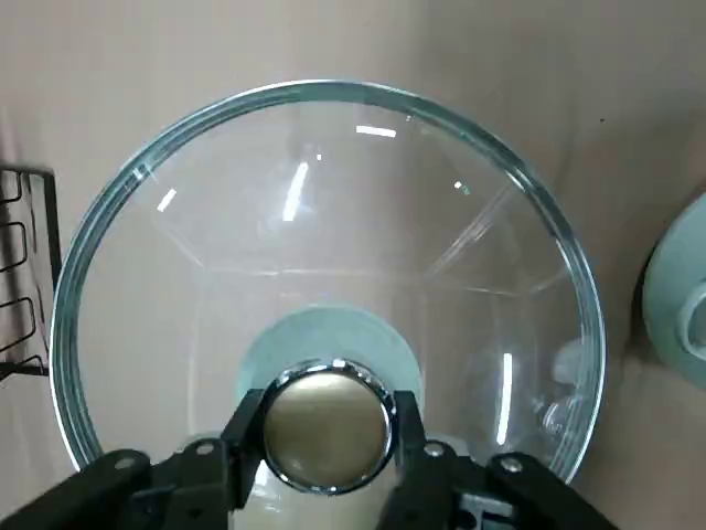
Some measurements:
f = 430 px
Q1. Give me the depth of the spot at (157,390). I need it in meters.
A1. 0.418 meters

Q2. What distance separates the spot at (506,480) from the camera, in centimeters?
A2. 9.4 centimeters

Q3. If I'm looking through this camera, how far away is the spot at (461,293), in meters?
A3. 0.400 meters

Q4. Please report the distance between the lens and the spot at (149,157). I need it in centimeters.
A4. 17.9 centimeters

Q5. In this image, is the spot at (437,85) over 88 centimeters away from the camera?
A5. Nope

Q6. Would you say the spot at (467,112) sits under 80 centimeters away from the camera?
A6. Yep

